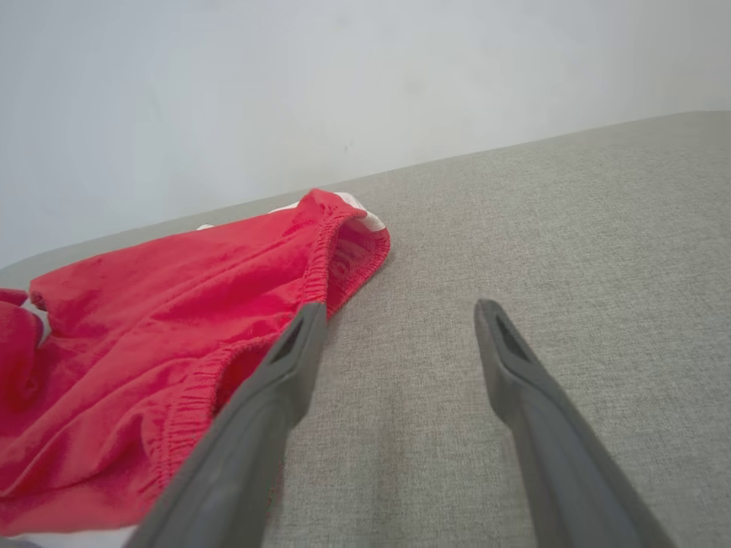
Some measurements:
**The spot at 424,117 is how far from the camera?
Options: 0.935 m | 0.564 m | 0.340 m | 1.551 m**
0.564 m

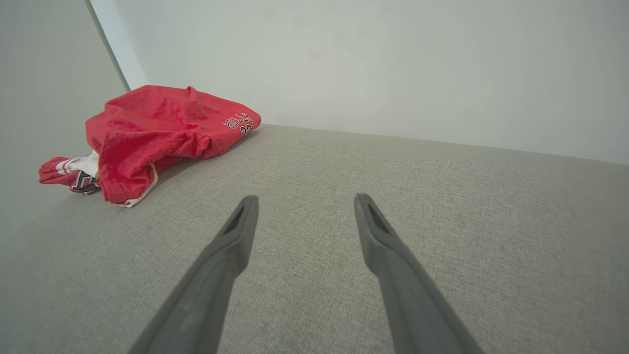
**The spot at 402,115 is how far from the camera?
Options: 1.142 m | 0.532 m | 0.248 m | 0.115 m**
0.532 m

